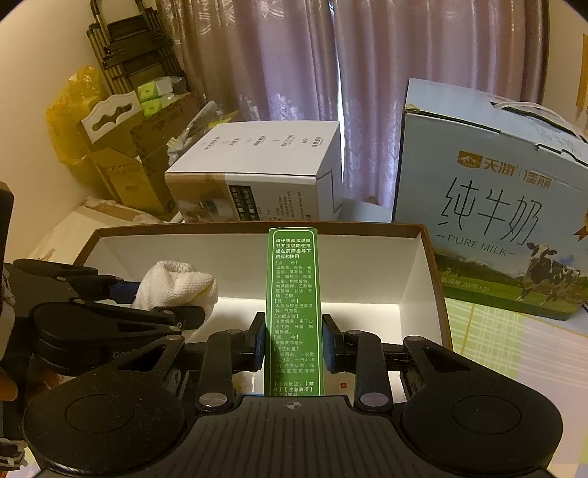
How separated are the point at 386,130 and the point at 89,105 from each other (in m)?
1.358

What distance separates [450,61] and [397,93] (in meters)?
0.282

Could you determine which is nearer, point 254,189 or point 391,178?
point 254,189

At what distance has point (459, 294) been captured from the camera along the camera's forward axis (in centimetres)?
26.6

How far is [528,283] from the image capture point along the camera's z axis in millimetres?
207

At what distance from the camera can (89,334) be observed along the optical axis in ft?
0.318

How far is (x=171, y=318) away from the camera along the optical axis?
0.517 feet

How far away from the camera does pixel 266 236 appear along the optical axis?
0.758 feet

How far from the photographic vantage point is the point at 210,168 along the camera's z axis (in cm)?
27.0

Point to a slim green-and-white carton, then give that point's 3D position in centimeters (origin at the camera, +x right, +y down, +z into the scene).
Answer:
(292, 294), at (-0.1, 1.9, 13.4)

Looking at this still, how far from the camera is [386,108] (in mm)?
1011

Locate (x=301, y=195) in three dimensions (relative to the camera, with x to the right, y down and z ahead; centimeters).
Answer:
(0.7, -5.4, 24.9)

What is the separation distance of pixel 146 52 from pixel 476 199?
176.5 cm

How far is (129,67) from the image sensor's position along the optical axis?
41.06 inches

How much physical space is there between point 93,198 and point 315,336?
155.2 cm

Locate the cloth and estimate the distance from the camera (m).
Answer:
(176,287), 0.184 m

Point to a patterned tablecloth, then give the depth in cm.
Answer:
[514,348], 21.8 cm

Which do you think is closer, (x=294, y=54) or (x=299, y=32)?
(x=299, y=32)

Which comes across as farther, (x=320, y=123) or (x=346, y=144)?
(x=346, y=144)

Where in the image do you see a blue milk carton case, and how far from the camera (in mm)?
(496, 220), 182 mm

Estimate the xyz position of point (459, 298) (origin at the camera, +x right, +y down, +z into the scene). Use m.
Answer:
(0.190, 0.050, 0.271)
